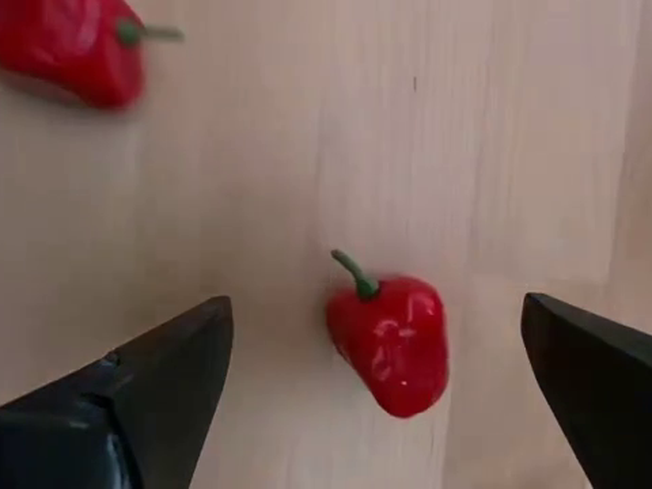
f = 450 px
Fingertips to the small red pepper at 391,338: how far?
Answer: 0.9 cm away.
